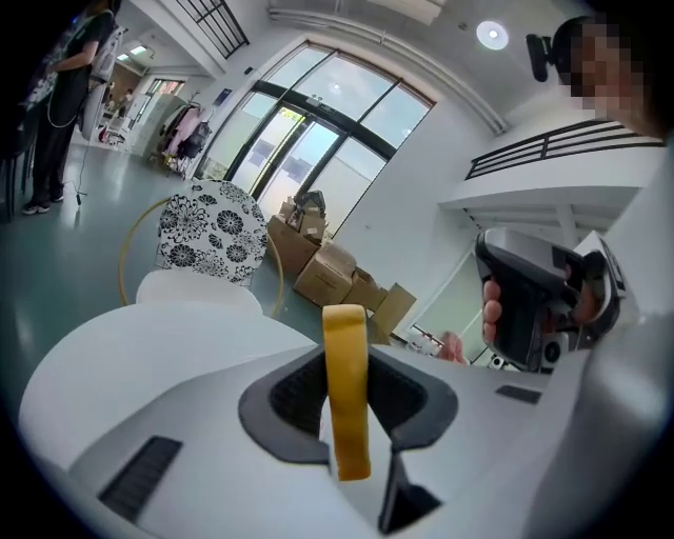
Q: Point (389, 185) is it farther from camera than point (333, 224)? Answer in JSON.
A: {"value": false}
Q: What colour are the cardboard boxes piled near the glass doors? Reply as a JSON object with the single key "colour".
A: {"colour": "brown"}
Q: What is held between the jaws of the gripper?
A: A thin, flat yellow object
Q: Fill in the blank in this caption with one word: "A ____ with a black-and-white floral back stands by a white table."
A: chair
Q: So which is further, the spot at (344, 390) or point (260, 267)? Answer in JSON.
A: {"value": "point (260, 267)"}
